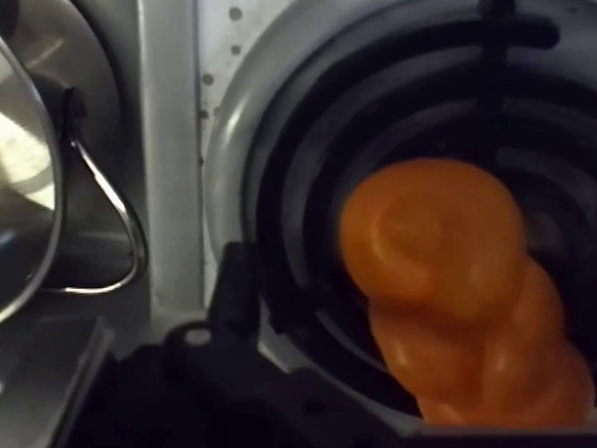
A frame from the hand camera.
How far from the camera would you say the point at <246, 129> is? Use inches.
6.9

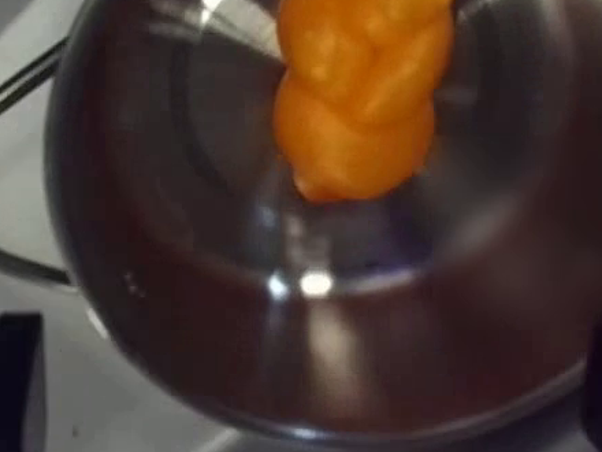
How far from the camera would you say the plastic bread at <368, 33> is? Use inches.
7.3

